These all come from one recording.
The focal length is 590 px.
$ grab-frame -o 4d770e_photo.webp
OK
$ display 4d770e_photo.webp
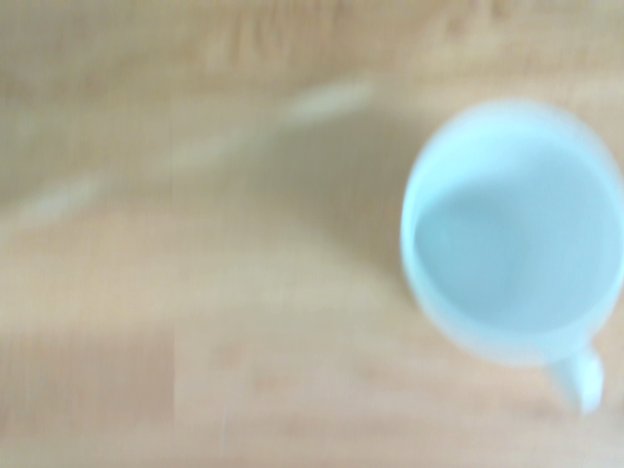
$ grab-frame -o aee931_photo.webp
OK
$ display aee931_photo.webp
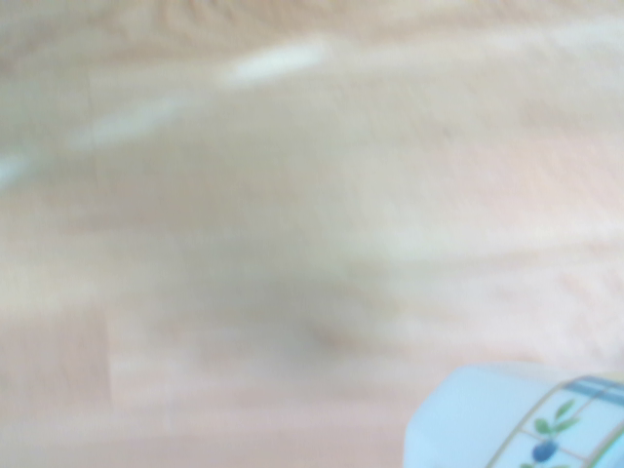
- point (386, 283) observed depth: 266 mm
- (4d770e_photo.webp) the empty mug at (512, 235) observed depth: 304 mm
